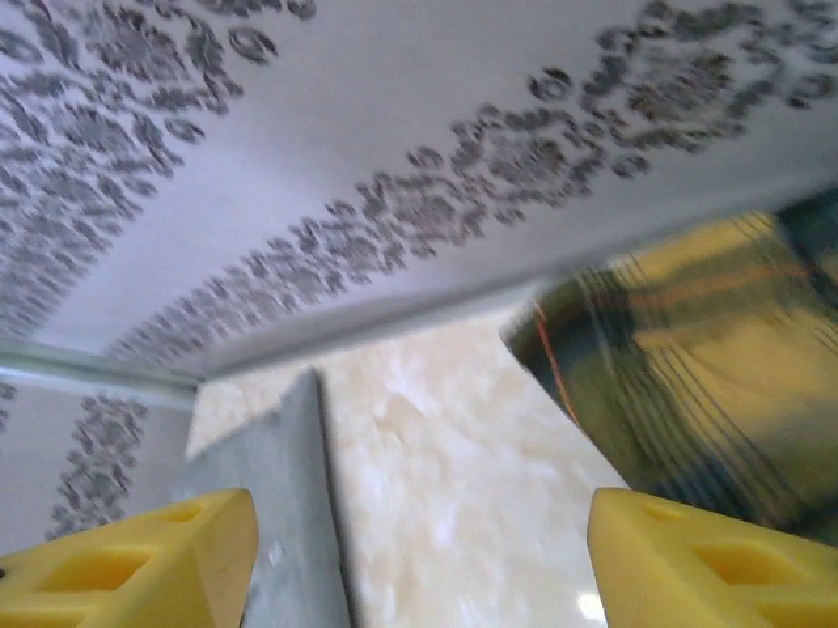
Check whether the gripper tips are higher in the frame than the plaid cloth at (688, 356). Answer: No.
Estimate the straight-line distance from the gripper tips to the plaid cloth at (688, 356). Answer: 12.3 cm.
